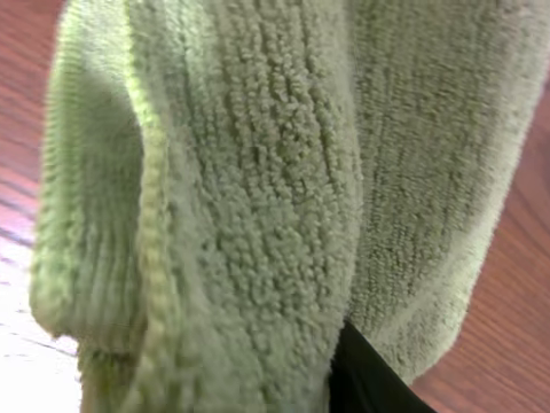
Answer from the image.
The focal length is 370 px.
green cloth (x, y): (x=252, y=172)
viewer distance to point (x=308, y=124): 0.08 meters
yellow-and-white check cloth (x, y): not in view
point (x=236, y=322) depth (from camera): 0.07 meters
